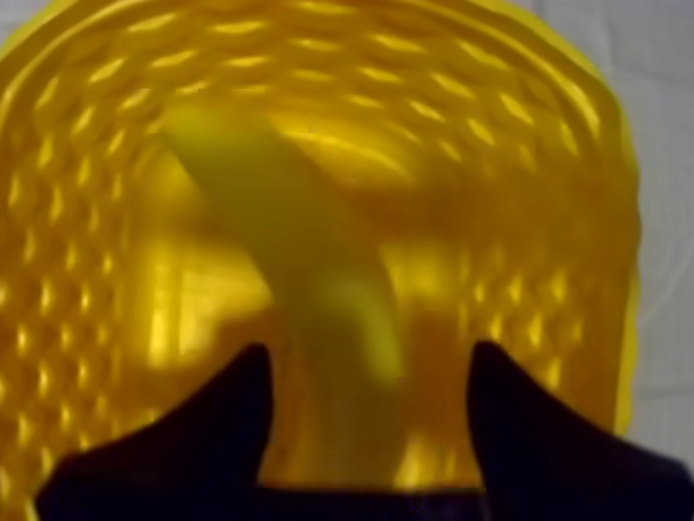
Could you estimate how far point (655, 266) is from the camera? about 24.2 cm
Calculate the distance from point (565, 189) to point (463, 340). about 7.5 cm
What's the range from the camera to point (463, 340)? about 20.8 cm
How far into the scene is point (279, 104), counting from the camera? about 21.0 cm
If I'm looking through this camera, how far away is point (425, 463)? about 21.1 cm
